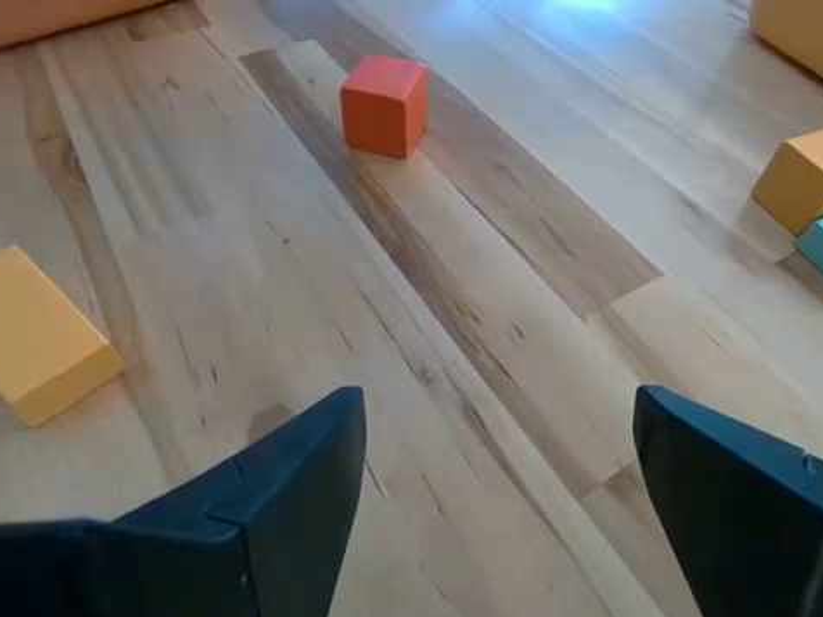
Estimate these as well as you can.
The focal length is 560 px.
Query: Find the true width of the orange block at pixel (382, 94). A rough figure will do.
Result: 4 centimeters.
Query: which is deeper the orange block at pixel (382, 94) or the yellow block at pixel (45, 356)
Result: The orange block.
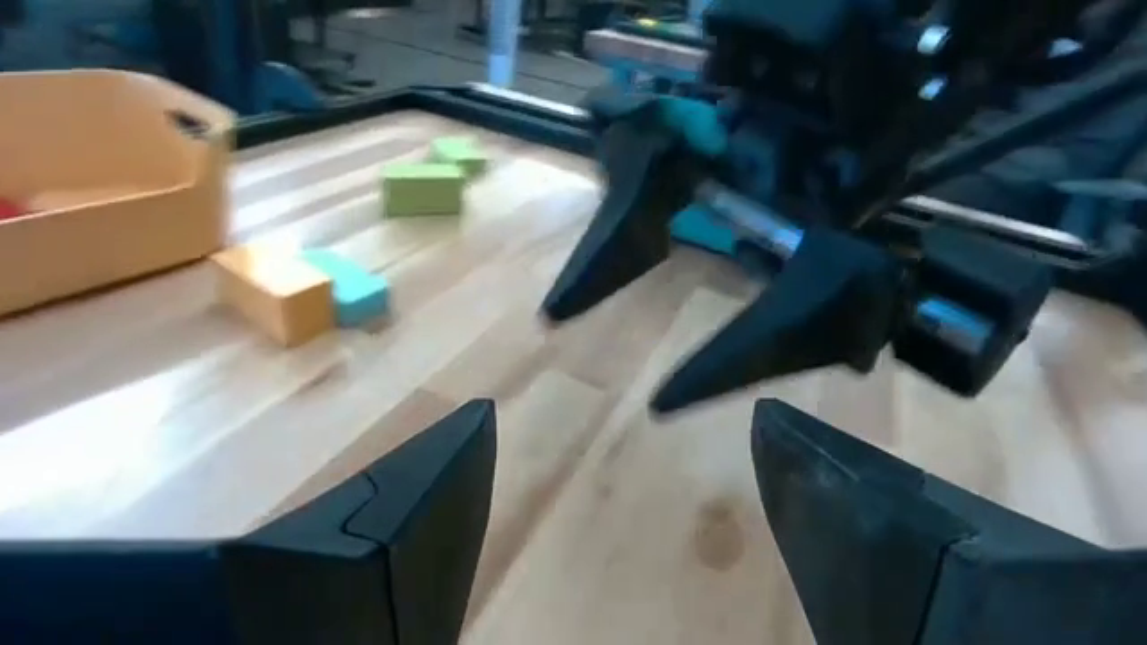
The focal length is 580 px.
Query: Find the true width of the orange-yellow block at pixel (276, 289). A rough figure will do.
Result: 4 centimeters.
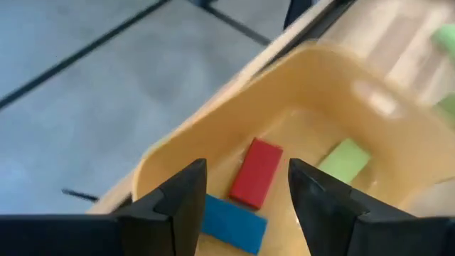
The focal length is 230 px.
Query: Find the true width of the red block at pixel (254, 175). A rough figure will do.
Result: 3 centimeters.
